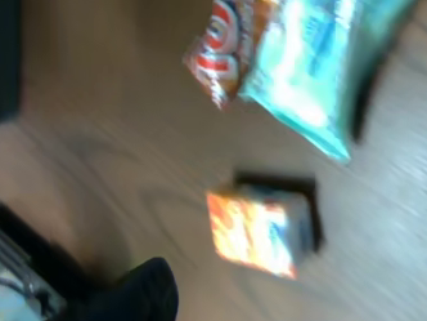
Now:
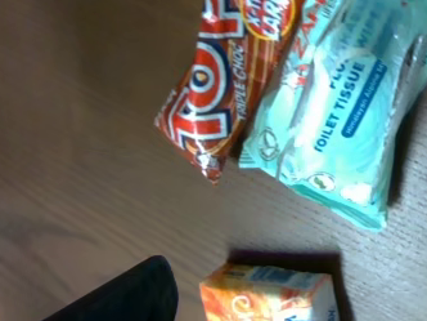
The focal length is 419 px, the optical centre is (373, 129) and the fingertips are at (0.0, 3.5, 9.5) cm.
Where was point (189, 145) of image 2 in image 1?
[205, 77]
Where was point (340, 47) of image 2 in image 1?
[306, 6]
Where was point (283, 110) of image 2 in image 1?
[268, 53]
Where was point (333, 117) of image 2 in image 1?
[302, 60]
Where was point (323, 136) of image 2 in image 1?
[295, 74]
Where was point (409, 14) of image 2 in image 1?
out of view
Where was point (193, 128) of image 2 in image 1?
[208, 64]
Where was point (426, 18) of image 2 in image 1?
out of view
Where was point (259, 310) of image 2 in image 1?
[247, 213]
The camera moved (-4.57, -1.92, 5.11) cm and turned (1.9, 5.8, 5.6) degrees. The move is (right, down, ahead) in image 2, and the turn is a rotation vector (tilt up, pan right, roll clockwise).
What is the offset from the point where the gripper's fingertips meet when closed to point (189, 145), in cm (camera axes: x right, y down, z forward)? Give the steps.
Match in image 1: (205, 77)
Lens distortion: small
Corrected for the turn = (205, 77) rotated by (-1.9, -5.8, -5.6) degrees = (150, 108)
Parallax in x = 150 - 189 = -39 px
Pixels from centre = 150 - 373 = -223 px
Depth = (focal length × move right - pixels from centre × move ahead) / parallax = (419 × (-4.57) - (-223) × 5.11) / (-39) = (-1914.83 - (-1139.53)) / (-39) = -775.3 / (-39) = 19.9 cm
Right of the camera = (x - centre x) × depth / focal length = (189 - 373) × 19.9 / 419 = -8.7 cm
Down from the camera = (y - centre y) × depth / focal length = (145 - 129) × 19.9 / 419 = 0.8 cm
From the fingertips = (right, down, depth) - fingertips = (-8.7, 0.8, 19.9) - (0.0, 3.5, 9.5) = (-8.7, -2.7, 10.4) cm
Between the fingers? no
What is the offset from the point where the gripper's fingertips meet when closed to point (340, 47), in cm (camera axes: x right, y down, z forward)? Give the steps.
Match in image 1: (306, 6)
Lens distortion: small
Corrected for the turn = (306, 6) rotated by (-1.9, -5.8, -5.6) degrees = (251, 28)
Parallax in x = 251 - 340 = -89 px
Pixels from centre = 251 - 373 = -122 px
Depth = (focal length × move right - pixels from centre × move ahead) / parallax = (419 × (-4.57) - (-122) × 5.11) / (-89) = (-1914.83 - (-623.42)) / (-89) = -1291.41 / (-89) = 14.5 cm
Right of the camera = (x - centre x) × depth / focal length = (340 - 373) × 14.5 / 419 = -1.1 cm
Down from the camera = (y - centre y) × depth / focal length = (47 - 129) × 14.5 / 419 = -2.8 cm
From the fingertips = (right, down, depth) - fingertips = (-1.1, -2.8, 14.5) - (0.0, 3.5, 9.5) = (-1.1, -6.3, 5.0) cm
Between the fingers? no
